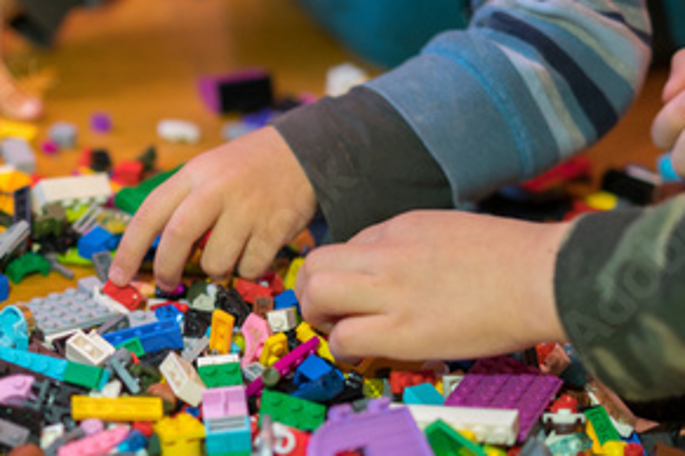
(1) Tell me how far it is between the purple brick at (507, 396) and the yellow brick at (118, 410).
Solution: approximately 147 millimetres
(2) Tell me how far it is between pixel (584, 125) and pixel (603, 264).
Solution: approximately 170 millimetres
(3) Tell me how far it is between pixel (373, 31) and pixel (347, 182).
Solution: approximately 263 millimetres
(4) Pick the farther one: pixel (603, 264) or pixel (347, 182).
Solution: pixel (347, 182)
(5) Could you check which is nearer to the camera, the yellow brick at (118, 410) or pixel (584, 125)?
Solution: the yellow brick at (118, 410)
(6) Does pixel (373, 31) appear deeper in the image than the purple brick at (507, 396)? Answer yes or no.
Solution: yes
